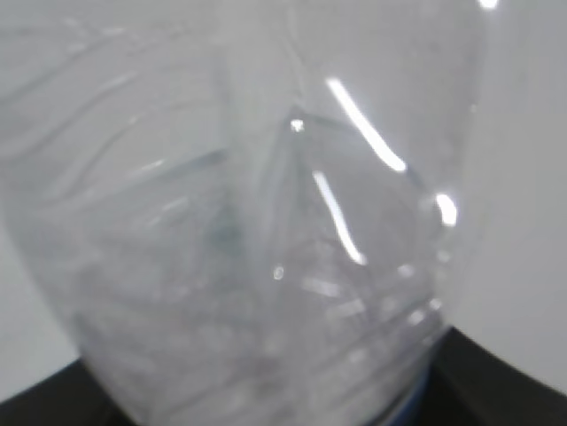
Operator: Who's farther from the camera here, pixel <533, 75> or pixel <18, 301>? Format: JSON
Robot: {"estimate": "pixel <533, 75>"}
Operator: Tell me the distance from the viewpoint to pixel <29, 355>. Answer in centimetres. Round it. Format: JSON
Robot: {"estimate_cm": 24}
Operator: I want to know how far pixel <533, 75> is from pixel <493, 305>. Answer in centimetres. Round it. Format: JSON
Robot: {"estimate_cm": 17}
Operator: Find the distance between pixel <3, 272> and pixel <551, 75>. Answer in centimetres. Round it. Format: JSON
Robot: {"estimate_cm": 37}
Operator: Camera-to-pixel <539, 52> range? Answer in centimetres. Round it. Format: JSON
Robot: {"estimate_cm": 31}
